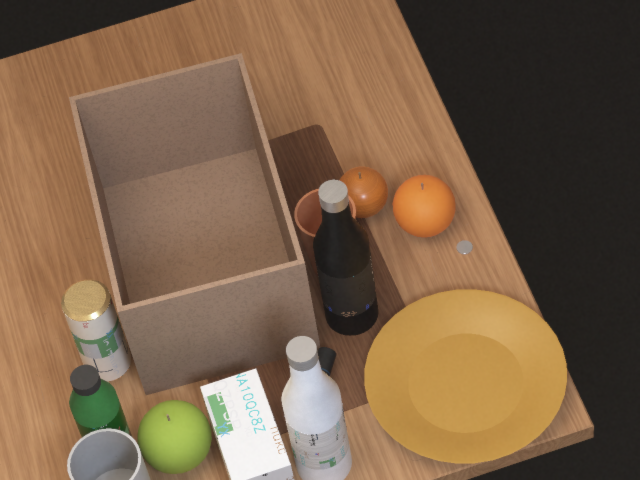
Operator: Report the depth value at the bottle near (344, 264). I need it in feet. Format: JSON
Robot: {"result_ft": 6.7}
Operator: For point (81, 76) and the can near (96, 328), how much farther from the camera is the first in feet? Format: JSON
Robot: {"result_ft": 1.2}
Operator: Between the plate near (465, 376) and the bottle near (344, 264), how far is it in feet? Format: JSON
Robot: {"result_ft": 0.6}
